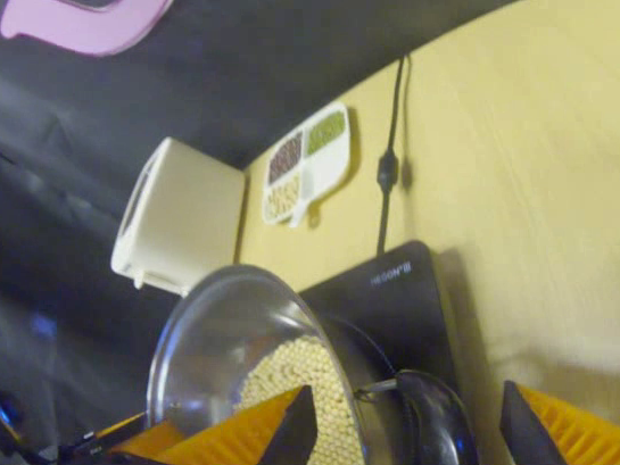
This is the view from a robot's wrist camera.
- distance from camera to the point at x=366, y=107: 44.2 cm
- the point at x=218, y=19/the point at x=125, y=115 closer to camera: The point at x=218, y=19
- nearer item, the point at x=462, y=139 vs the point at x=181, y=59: The point at x=462, y=139
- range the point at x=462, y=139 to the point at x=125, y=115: 50.3 cm
